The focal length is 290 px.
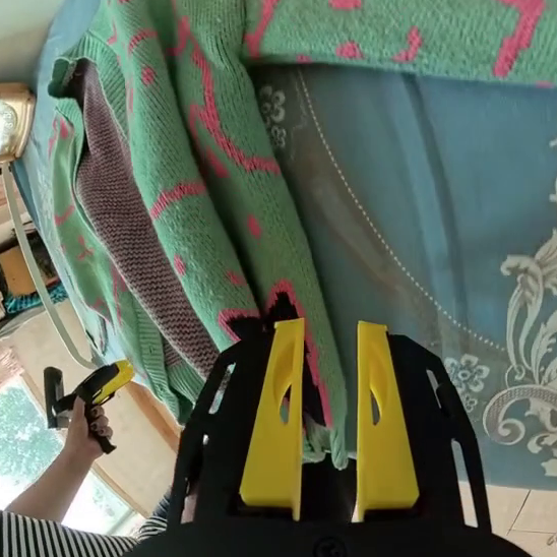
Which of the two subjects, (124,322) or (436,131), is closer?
(436,131)

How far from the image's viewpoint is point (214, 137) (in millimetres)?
176

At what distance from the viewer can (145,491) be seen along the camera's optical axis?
278.6 cm

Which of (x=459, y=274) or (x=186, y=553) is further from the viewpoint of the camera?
(x=459, y=274)

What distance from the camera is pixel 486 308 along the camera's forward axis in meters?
0.149

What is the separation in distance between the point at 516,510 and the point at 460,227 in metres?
1.378

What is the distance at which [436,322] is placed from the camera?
17.3 cm

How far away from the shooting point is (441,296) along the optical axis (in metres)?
0.166

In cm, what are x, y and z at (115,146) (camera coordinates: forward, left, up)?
(29.9, 19.2, 15.8)

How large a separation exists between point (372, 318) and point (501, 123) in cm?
15.5

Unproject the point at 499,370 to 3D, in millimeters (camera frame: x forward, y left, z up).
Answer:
(152, -154, -59)

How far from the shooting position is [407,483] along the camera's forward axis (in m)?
0.050

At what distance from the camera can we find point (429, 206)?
0.154m

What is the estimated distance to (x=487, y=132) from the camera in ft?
0.393

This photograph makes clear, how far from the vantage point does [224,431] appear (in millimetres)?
70

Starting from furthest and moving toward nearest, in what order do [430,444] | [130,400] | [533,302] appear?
[130,400]
[533,302]
[430,444]

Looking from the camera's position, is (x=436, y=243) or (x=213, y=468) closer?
(x=213, y=468)

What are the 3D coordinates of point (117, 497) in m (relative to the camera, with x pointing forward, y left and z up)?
(2.617, 2.178, -2.533)

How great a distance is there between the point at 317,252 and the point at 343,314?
0.052 meters

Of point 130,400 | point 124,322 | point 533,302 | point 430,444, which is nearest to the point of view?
point 430,444

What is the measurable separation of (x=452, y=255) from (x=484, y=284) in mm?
27

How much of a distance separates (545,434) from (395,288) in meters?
0.174

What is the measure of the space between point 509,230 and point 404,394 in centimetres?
12.6
